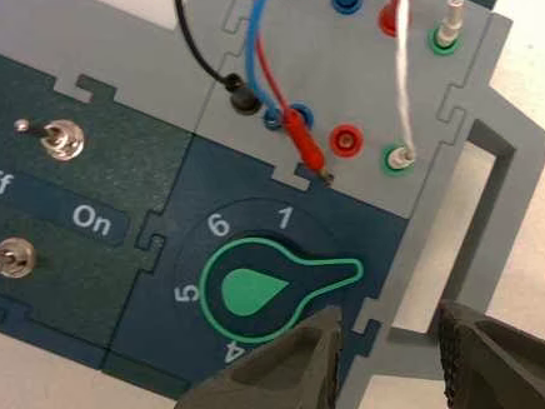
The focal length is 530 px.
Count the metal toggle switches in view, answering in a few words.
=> Two toggle switches
So how far away from us is pixel column 213, row 215 in this picture (centimetres)? Digits only.
=> 23.6
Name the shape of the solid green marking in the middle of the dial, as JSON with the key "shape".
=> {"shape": "teardrop"}
What's the depth of pixel column 274, row 267 in this frame (centimetres)? Digits only.
=> 21.1
depth of pixel column 510, row 9 relative to the green knob located at column 260, row 292, how much more
Use centimetres. Digits only.
=> 4.3
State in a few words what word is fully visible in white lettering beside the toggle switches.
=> The word "On"
